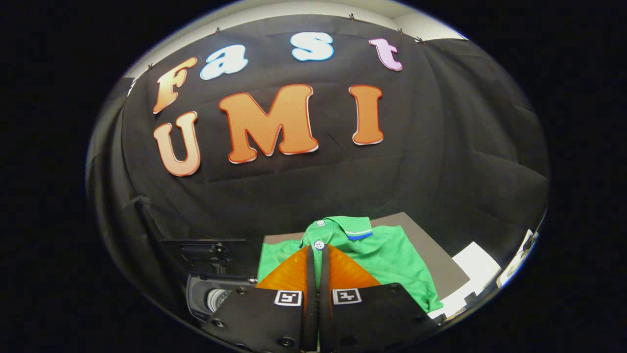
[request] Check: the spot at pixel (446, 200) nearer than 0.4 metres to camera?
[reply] No
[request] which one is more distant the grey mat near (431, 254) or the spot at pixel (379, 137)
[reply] The spot at pixel (379, 137)
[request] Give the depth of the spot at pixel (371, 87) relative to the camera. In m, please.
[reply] Roughly 0.574 metres
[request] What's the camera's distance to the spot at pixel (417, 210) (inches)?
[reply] Roughly 35.0 inches
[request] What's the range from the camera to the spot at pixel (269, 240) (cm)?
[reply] Roughly 36.5 centimetres
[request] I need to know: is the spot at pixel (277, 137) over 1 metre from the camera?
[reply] No
